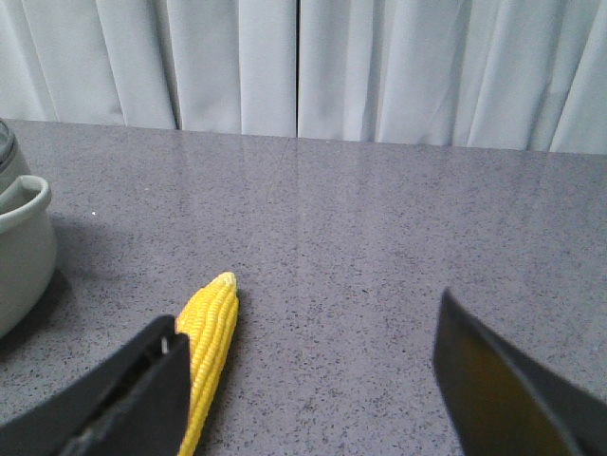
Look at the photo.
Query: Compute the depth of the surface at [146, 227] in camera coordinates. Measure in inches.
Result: 20.6 inches.
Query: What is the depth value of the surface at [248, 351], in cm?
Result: 37.5 centimeters.
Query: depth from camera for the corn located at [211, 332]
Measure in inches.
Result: 13.2 inches.
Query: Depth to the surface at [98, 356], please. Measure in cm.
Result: 36.9 centimeters.
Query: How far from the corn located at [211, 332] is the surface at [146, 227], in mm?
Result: 228 millimeters.
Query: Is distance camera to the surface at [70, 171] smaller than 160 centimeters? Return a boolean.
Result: True
